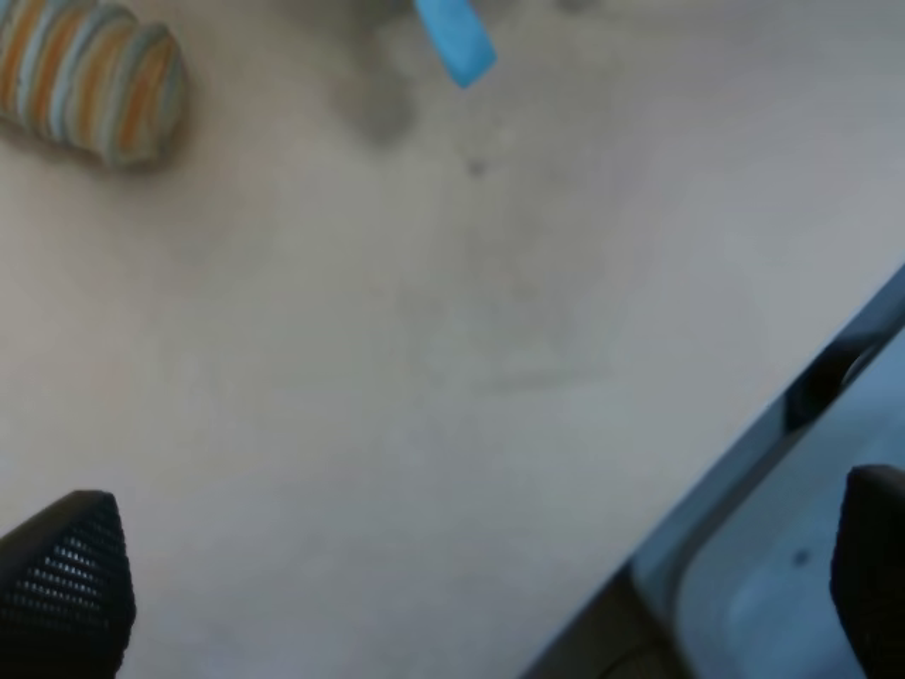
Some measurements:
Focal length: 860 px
If we only count the gripper's forward direction, how far is the pouf at 94,79 from the fingertips?
A: 14 cm
B: 27 cm
C: 4 cm
D: 7 cm
Answer: B
pointing at the pouf at 94,79: required horizontal and vertical move
A: 15 cm right, then 3 cm down
B: 15 cm left, then 3 cm up
C: 15 cm right, then 3 cm up
D: 15 cm left, then 3 cm down
Answer: B
